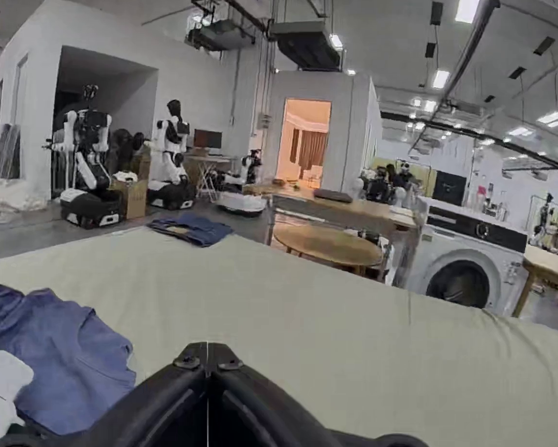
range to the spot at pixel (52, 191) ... 300 cm
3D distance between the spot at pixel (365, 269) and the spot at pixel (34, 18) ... 509 cm
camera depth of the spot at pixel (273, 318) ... 59 cm
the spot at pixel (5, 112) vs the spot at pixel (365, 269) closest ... the spot at pixel (365, 269)
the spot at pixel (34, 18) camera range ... 208 cm
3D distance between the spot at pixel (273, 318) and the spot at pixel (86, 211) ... 246 cm
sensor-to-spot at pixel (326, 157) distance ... 618 cm
